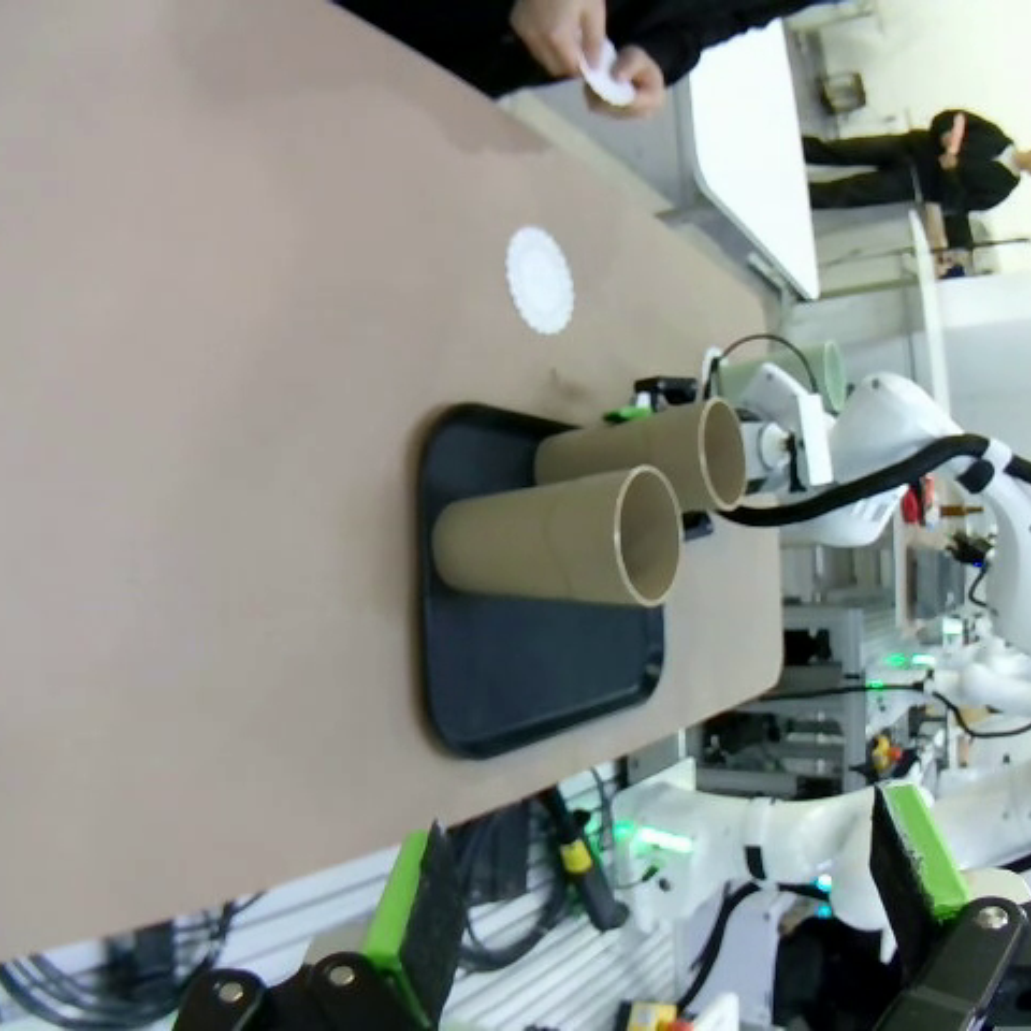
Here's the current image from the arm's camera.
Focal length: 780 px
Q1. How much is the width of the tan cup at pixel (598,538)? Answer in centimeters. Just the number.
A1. 7.1

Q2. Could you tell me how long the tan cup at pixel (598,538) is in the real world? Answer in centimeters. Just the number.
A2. 17.1

